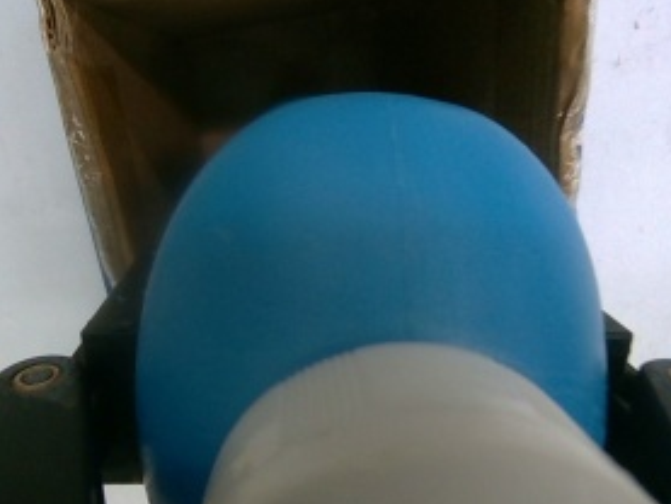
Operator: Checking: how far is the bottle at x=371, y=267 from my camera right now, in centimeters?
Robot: I'd say 7 cm.
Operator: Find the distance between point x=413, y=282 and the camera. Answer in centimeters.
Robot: Maybe 7 cm.
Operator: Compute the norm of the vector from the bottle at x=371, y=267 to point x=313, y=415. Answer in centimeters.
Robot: That's roughly 2 cm.
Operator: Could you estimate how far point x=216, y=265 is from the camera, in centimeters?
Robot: I'd estimate 8 cm.
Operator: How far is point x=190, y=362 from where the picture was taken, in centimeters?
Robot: The depth is 8 cm.
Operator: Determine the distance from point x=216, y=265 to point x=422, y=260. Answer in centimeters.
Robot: I'd say 3 cm.
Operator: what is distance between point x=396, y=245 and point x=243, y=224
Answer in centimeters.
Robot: Close to 2 cm.
